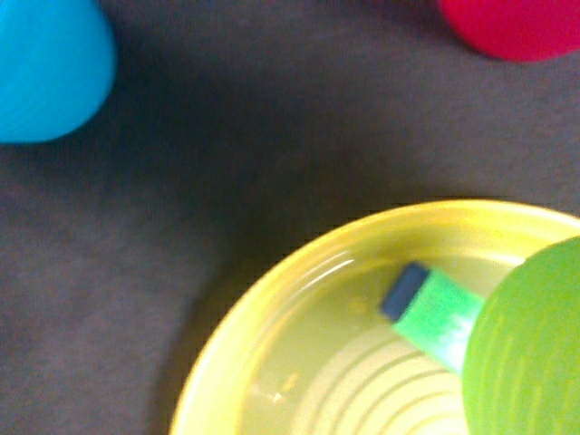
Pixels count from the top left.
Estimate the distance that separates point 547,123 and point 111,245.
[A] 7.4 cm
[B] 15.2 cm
B
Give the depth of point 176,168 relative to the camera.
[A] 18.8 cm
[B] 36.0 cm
A
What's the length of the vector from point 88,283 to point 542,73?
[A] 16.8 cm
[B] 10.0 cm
A
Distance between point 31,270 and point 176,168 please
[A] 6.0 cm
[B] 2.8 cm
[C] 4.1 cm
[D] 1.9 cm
A
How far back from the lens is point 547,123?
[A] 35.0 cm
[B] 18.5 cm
B
